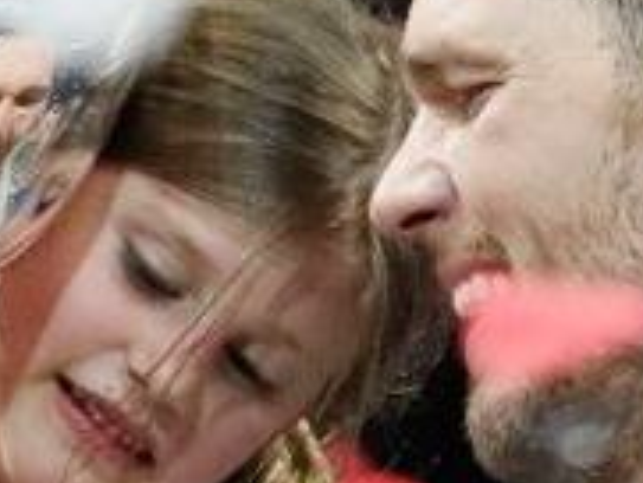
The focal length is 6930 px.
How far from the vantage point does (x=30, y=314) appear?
3973 mm

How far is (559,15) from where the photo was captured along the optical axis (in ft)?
11.8

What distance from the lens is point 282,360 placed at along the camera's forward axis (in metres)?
3.97

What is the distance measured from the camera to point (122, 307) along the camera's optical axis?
396 centimetres

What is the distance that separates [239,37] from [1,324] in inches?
9.5

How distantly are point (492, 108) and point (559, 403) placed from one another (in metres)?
0.21

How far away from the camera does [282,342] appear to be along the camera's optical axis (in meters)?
3.96

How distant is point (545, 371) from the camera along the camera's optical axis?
347 cm

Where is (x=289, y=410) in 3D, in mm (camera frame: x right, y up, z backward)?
(-19, -98, -4023)

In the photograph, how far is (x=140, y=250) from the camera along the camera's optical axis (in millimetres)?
3970

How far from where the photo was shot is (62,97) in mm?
3534

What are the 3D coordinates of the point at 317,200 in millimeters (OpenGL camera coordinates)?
(-2, 24, -4028)

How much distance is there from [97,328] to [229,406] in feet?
0.30

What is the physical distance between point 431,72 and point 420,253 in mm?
393

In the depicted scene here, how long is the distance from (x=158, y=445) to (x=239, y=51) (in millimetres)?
278

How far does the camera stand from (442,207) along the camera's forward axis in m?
3.56

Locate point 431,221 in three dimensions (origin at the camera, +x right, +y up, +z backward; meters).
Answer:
(0.06, 0.01, -3.58)

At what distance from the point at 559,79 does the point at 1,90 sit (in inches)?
12.7
